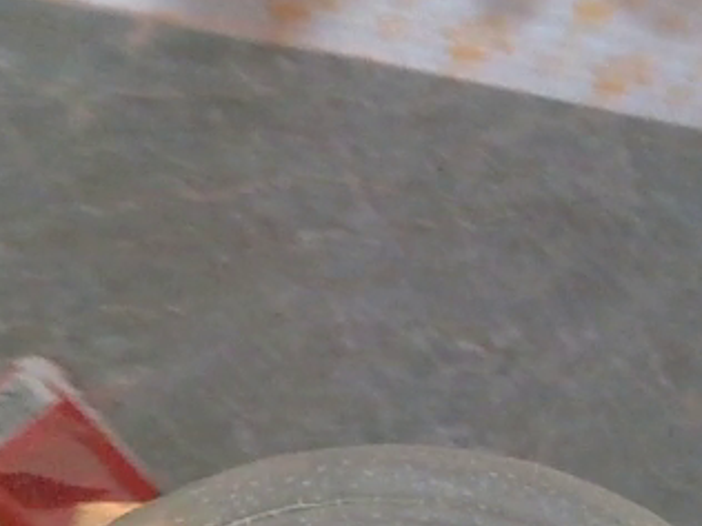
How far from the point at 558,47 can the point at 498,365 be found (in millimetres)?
267

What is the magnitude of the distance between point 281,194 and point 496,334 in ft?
0.507

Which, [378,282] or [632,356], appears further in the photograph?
[632,356]

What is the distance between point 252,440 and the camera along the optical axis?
0.418 metres

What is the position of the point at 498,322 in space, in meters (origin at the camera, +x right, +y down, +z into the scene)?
(0.090, 0.037, 0.535)

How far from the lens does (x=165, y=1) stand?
1.755ft

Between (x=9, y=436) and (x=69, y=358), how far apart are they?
9.6cm

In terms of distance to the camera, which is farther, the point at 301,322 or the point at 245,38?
the point at 245,38

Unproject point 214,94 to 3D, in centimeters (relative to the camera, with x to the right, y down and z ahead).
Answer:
(-8.2, -10.2, 52.7)

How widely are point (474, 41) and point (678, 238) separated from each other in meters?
0.222

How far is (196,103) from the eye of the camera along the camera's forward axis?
0.517m

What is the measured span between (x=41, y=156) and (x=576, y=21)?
0.389 meters

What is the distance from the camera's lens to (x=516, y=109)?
664 mm

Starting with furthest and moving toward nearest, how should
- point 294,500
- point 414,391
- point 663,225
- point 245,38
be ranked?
point 663,225 > point 245,38 > point 414,391 > point 294,500

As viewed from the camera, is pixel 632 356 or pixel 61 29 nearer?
pixel 61 29

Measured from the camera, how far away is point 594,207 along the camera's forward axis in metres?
0.644

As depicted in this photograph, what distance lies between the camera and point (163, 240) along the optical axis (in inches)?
17.89

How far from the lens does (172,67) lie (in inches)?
20.57

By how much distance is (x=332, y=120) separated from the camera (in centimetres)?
56.3

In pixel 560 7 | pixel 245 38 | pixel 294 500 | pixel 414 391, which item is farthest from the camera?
pixel 560 7

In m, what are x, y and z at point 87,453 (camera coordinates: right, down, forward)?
(-0.094, 0.068, 0.312)

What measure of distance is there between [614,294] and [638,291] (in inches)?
1.00

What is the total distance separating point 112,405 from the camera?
395mm
